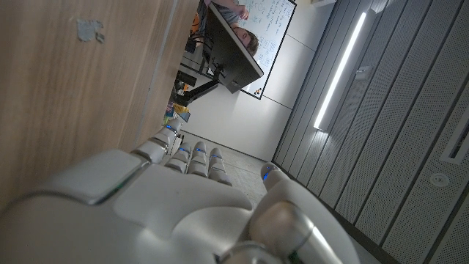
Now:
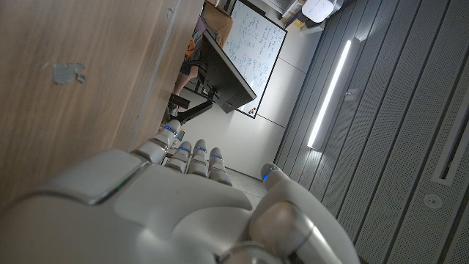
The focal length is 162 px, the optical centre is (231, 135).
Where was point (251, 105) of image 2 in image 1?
[257, 86]
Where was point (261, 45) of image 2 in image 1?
[269, 21]
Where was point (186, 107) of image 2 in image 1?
[193, 85]
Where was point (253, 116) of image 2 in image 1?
[259, 97]
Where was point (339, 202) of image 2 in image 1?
[343, 183]
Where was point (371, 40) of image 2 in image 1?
[389, 12]
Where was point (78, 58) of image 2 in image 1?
[97, 15]
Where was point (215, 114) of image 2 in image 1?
[220, 95]
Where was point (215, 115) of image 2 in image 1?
[220, 95]
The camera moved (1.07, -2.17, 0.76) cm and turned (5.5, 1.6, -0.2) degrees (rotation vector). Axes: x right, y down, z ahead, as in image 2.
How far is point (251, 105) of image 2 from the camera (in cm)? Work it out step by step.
Match in image 1: (257, 86)
Lens distortion: small
Without the rotation = (257, 86) rotated by (-5.5, -1.6, 0.2) degrees = (252, 103)
Parallax in y = 103 - 105 = -2 px, too small to triangulate
Depth: about 223.7 cm
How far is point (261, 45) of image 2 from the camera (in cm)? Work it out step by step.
Match in image 1: (269, 21)
Lens distortion: small, but non-square pixels can throw off triangulation
Depth: about 215.4 cm
